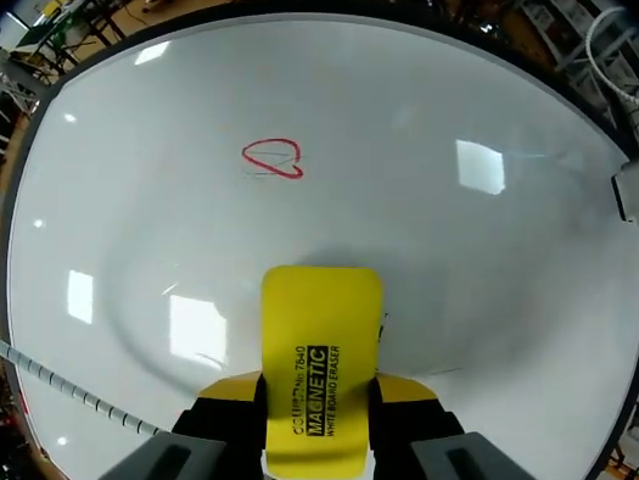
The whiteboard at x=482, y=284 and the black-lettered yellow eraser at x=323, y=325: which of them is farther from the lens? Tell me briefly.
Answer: That's the whiteboard.
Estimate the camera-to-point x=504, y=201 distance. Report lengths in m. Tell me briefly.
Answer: Roughly 0.13m.
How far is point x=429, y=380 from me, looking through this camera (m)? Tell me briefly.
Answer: It's 0.12m away.
